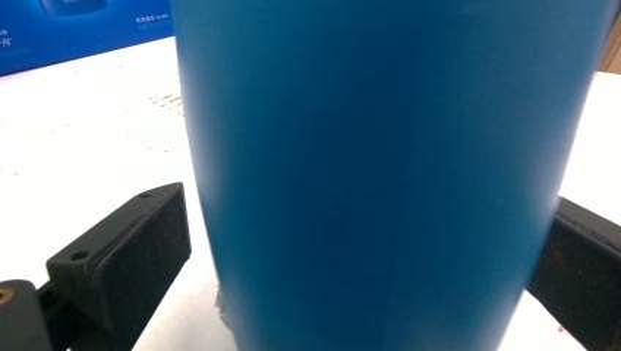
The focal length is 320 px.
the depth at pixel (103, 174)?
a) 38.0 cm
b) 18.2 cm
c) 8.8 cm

b)

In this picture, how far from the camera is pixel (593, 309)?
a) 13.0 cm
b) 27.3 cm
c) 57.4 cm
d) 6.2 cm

d)

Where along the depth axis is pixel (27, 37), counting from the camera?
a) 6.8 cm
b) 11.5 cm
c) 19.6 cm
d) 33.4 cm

d)

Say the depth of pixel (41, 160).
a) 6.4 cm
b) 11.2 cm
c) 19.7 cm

c)

